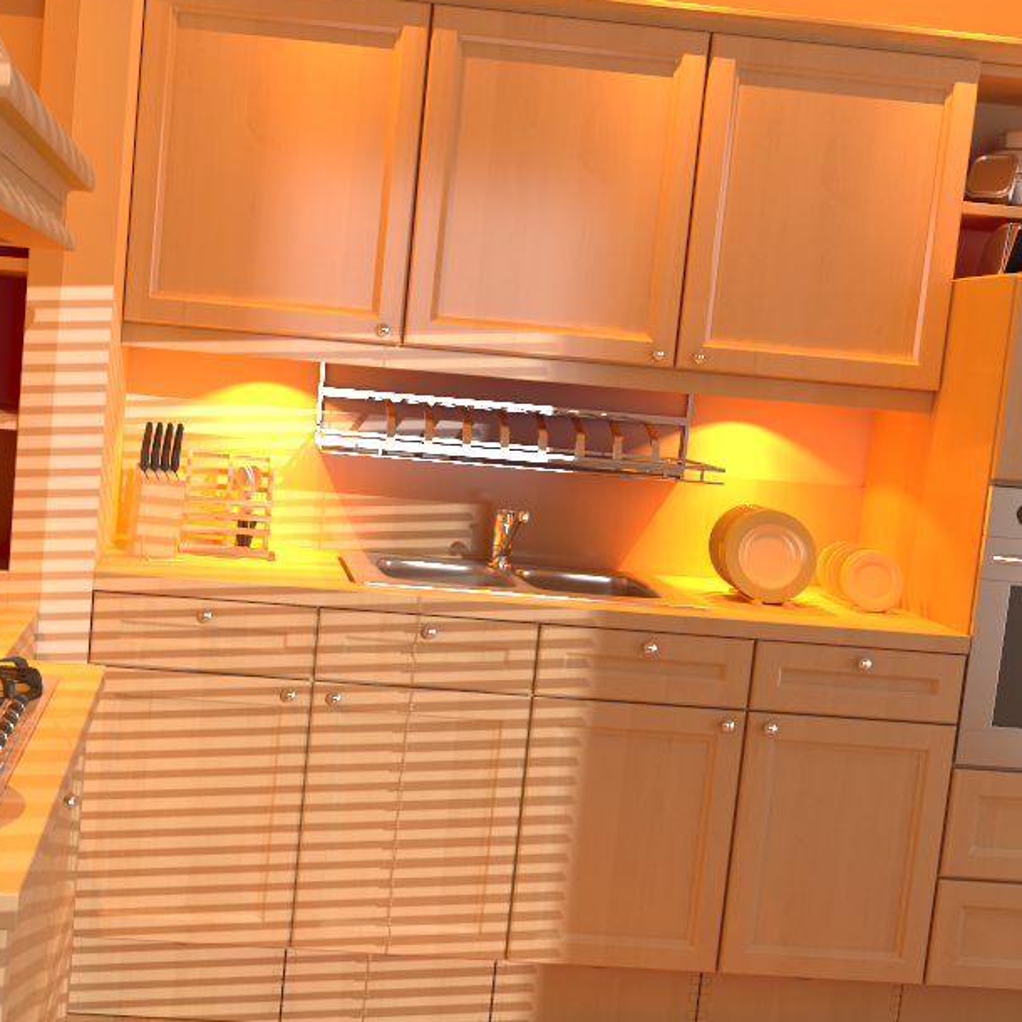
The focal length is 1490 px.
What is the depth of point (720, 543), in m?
3.323
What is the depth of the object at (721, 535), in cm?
337.6
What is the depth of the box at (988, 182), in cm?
335.6
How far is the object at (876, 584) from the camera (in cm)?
328.4
